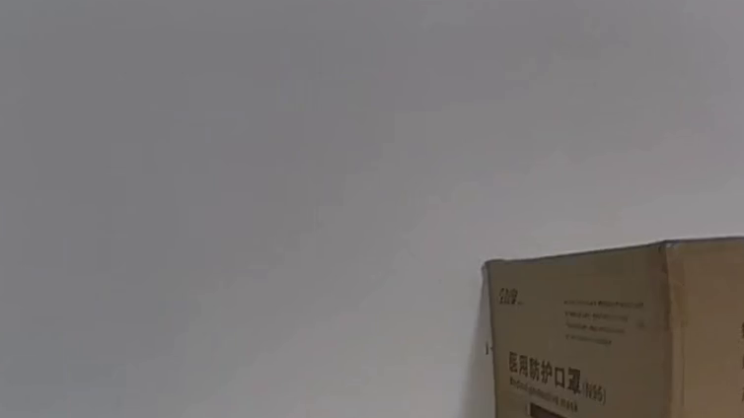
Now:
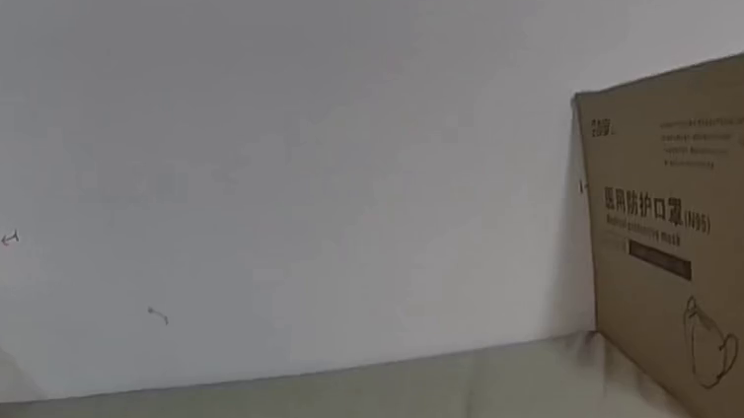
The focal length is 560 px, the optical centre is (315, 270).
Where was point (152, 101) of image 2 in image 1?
[83, 234]
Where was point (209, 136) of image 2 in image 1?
[134, 276]
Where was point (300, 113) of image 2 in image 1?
[224, 264]
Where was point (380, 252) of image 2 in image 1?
[290, 404]
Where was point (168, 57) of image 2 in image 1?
[103, 193]
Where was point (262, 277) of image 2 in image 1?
out of view
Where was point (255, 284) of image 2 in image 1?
out of view
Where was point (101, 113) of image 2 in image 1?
[32, 239]
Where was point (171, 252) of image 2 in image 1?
[86, 385]
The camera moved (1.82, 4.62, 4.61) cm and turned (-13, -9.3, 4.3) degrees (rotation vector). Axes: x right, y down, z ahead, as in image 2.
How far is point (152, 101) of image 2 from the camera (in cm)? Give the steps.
Same point in image 1: (83, 234)
Lens distortion: too large to triangulate
Depth ≈ 109.6 cm
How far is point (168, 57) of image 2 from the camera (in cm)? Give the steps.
Same point in image 1: (103, 193)
Lens distortion: too large to triangulate
Depth ≈ 107.7 cm
